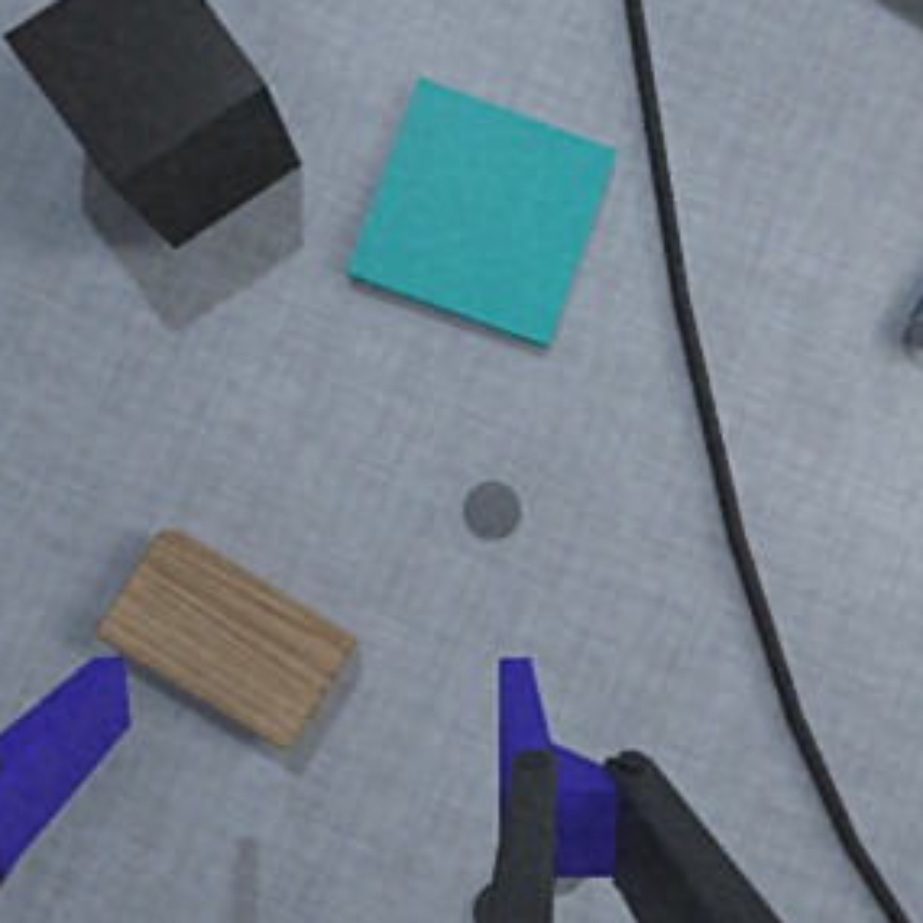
(1) What left-right shift would put the TCP in line with the coin near column 490, row 510? Answer in a sentence.
Solution: To be in line with the coin near column 490, row 510, the fingertips should slide 1.4 inches right.
(2) How would you describe where the cube near column 157, row 95 is, relative to the fingers, on all three gripper axes? Answer in a sentence.
Solution: Your fingertips get to the cube near column 157, row 95 if you move the hand 2.2 inches left, 5.1 inches up and 3.8 inches forward.
(3) How far the fingers are from the block near column 225, row 636? Answer in a sentence.
Solution: From the end effector fingertips to the block near column 225, row 636 it is 3.8 inches.
(4) Depth of the coin near column 490, row 510 from the viewer? Answer in a sentence.
Solution: From the look of it, the coin near column 490, row 510 is 11.0 inches from the camera.
(5) Gripper-to-tile near column 480, row 212 alignment offset, please. Answer in a sentence.
Solution: Lining the jaws up with the tile near column 480, row 212 requires a translation of 1.3 inches right and 4.1 inches up.
(6) Point the gripper at the point at column 160, row 723: going by the camera picture, up or down? Answer in a sentence.
Solution: Going by the hand-eye camera, the hand must shift toward the point at column 160, row 723 down.
